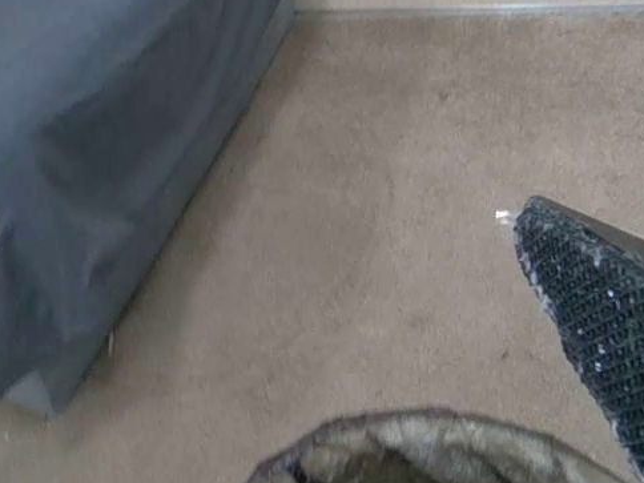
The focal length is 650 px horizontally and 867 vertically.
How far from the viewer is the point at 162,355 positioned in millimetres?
684

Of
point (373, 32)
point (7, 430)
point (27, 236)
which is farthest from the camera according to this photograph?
point (373, 32)

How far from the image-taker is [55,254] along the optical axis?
1.781 ft

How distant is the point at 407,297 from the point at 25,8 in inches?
18.28

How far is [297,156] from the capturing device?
891mm

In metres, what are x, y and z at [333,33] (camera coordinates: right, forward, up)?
(0.018, 1.111, 0.265)

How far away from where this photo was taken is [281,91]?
1.018m

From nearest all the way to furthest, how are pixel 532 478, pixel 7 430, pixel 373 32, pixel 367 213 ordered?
pixel 532 478, pixel 7 430, pixel 367 213, pixel 373 32

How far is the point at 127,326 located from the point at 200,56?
0.260 meters

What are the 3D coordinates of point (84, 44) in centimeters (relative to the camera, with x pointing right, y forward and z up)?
(-22.9, 59.4, 14.3)

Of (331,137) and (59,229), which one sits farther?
(331,137)

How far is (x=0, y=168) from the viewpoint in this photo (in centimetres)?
49.9

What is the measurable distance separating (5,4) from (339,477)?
0.566m

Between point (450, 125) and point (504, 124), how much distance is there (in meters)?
0.066

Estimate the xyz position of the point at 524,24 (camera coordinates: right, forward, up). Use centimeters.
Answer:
(30.3, 103.5, 24.9)

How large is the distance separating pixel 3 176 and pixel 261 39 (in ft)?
1.844

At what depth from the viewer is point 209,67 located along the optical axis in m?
0.804

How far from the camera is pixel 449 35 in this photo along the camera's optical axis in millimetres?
1051

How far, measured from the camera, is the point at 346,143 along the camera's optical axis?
0.899 meters

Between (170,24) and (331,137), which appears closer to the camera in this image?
(170,24)

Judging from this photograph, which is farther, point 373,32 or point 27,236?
point 373,32

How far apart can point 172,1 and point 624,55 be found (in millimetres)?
620

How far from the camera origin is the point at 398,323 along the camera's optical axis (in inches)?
26.89
